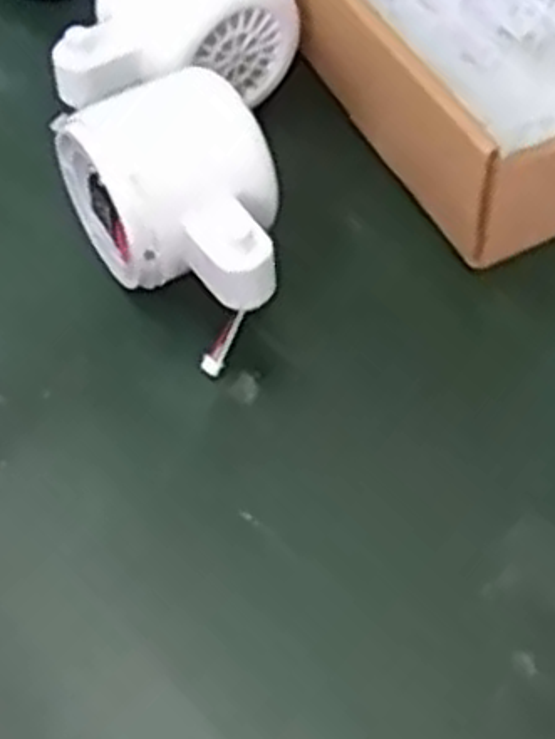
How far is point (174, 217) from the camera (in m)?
0.338
